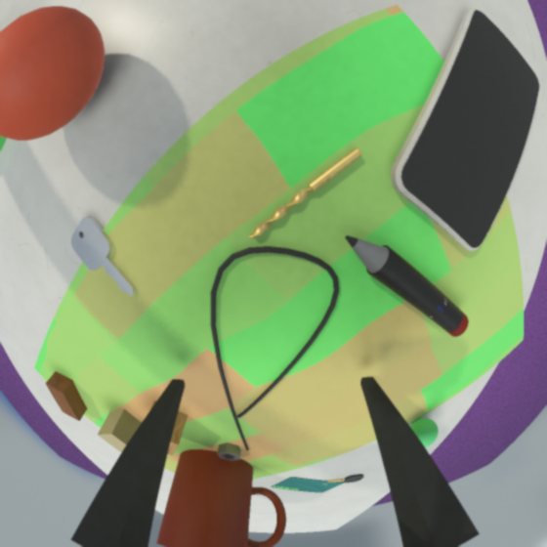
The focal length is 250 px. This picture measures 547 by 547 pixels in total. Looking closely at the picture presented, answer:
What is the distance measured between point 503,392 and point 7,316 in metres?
2.868

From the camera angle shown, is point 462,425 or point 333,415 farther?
point 462,425

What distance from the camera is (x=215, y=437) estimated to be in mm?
181

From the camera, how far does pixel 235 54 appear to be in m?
0.077

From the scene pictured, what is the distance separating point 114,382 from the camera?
0.520 ft

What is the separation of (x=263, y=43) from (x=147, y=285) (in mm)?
134

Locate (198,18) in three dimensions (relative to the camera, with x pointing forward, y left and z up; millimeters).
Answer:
(67, 36, 122)

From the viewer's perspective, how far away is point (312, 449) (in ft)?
0.613

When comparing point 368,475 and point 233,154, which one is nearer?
point 233,154

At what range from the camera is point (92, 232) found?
0.107 meters

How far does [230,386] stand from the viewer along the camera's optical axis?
150 mm

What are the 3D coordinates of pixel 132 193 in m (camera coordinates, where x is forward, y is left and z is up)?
(0.102, 0.069, 0.039)

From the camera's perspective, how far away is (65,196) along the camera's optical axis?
0.102 m

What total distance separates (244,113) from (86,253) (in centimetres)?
11.2

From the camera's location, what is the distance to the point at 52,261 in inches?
4.67

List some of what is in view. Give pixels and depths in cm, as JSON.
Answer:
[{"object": "ball", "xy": [426, 431], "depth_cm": 15.0}, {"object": "key", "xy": [98, 251], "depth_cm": 11.1}, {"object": "block", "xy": [118, 428], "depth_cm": 15.6}, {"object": "mug", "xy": [214, 504], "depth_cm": 14.1}, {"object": "marker", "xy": [409, 285], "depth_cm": 10.1}, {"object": "nut", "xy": [229, 449], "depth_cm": 17.7}]

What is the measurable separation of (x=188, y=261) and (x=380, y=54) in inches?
5.43

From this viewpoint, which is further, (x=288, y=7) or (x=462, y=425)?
(x=462, y=425)
